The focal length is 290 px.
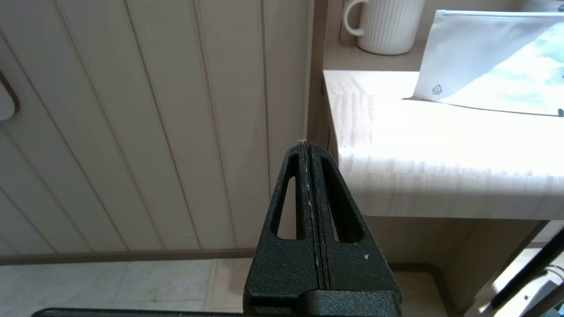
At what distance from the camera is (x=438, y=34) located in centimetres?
28.5

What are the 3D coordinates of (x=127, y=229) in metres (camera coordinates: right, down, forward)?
(-0.444, 0.192, 0.811)

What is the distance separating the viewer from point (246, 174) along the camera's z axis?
689mm

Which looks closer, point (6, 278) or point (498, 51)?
point (498, 51)

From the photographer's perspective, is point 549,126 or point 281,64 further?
point 281,64

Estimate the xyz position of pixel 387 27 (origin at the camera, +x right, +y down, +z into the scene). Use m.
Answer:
(0.152, -0.196, 0.414)

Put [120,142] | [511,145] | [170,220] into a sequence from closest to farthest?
1. [511,145]
2. [120,142]
3. [170,220]

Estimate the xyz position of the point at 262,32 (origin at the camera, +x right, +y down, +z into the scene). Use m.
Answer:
(-0.035, -0.221, 0.487)

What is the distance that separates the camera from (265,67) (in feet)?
1.721

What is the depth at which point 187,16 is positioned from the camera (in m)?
0.469

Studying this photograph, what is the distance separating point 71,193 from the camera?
718 mm

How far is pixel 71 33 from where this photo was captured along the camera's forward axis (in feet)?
1.571

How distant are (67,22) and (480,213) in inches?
25.35

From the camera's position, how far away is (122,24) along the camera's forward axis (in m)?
0.472

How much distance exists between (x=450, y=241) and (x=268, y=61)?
71.6 cm

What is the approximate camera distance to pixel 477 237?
730 millimetres

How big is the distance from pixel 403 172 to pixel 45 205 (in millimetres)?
891

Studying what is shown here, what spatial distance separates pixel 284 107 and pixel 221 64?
0.475 ft

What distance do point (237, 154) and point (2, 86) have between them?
453 millimetres

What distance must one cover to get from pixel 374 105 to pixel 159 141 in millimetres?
481

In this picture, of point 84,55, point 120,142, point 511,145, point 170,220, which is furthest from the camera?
point 170,220

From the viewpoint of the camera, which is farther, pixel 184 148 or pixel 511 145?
pixel 184 148

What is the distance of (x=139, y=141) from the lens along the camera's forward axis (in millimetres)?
623
